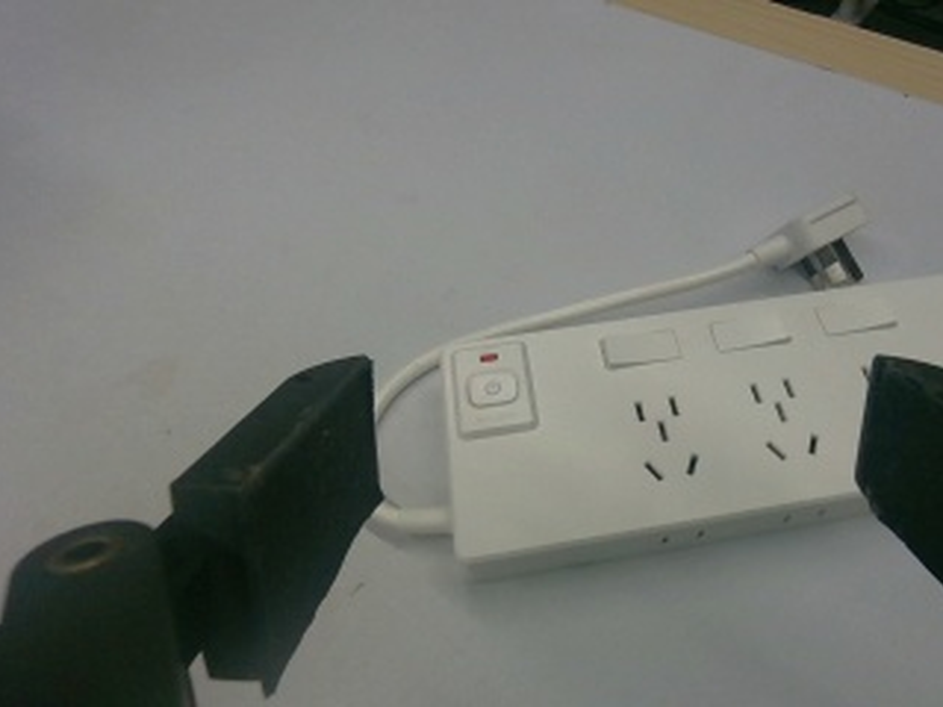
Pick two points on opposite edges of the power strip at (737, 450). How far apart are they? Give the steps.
Real span ~ 8.6 cm
Opposite edges: (716, 309), (749, 530)
Apparent span = sqrt((749 - 716)**2 + (530 - 309)**2) = 223 px
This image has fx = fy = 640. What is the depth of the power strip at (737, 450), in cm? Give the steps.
Depth = focal length * real span / apparent span = 640 * 8.6 / 223 = 24.7 cm
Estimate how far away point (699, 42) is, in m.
0.405
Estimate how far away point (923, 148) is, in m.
0.342
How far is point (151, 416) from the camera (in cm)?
26.6
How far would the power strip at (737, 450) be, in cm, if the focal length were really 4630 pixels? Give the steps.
Depth = focal length * real span / apparent span = 4630 * 8.6 / 223 = 178.6 cm
